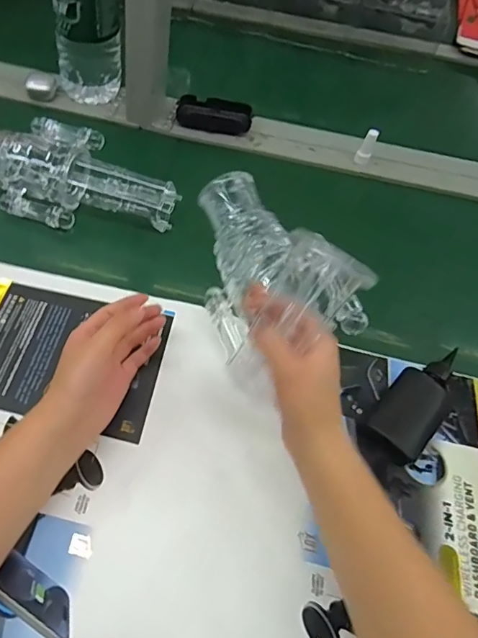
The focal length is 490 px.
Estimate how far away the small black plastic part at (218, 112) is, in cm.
72.7
